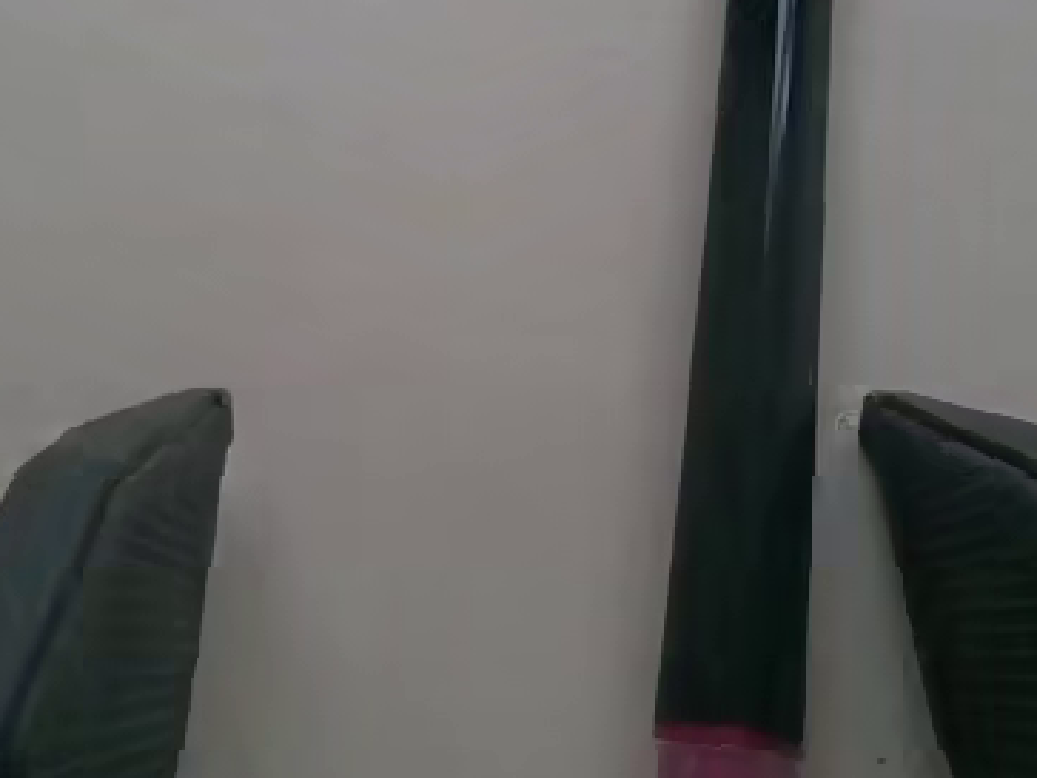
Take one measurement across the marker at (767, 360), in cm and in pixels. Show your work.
Physical span ≈ 1.1 cm
Edge pixels: (694, 358), (819, 363)
Apparent span = sqrt((819 - 694)^2 + (363 - 358)^2) = 125 px
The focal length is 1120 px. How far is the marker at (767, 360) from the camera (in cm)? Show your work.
Distance from the camera = focal length * physical span / apparent span = 1120 * 1.1 / 125 = 9.9 cm
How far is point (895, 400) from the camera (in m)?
0.10
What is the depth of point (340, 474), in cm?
10.6
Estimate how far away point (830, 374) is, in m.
0.11
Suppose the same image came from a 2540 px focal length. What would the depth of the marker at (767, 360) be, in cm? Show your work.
Distance from the camera = focal length * physical span / apparent span = 2540 * 1.1 / 125 = 22.4 cm
